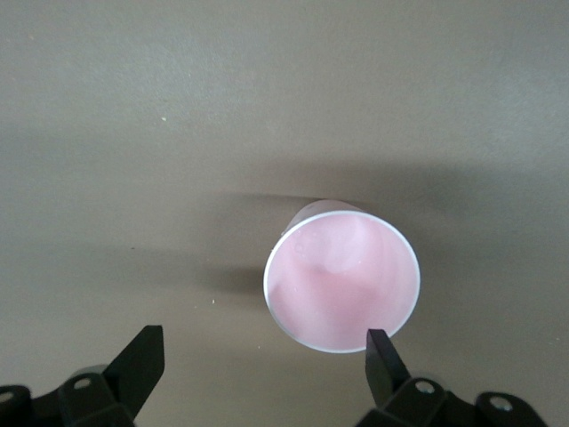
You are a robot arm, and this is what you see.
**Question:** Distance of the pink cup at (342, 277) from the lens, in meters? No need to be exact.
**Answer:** ~0.25m

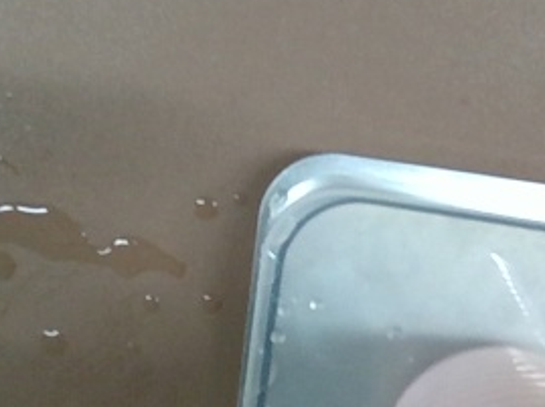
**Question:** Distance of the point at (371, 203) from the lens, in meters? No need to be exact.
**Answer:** ~0.19m

